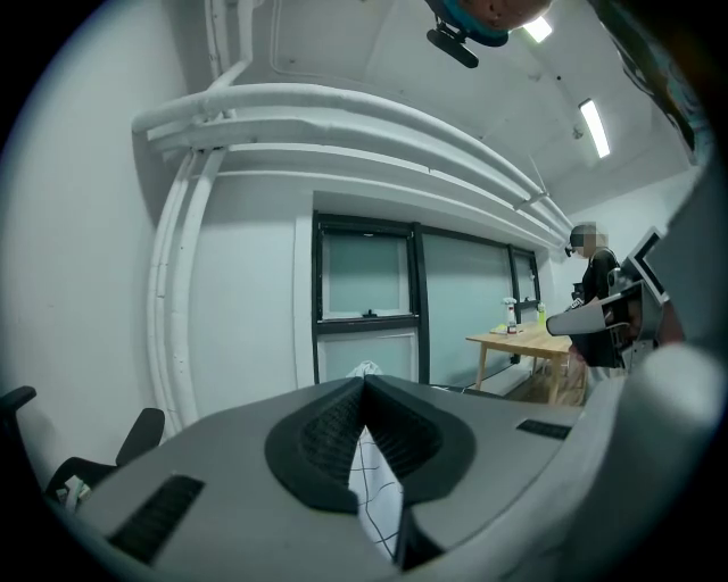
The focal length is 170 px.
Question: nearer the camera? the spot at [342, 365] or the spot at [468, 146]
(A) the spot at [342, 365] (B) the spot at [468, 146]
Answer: B

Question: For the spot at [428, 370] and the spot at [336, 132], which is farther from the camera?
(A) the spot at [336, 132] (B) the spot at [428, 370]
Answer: B

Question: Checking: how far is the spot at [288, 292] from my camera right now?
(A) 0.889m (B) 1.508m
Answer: A

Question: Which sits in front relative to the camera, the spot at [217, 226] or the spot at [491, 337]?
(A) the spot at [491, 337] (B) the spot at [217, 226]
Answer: B

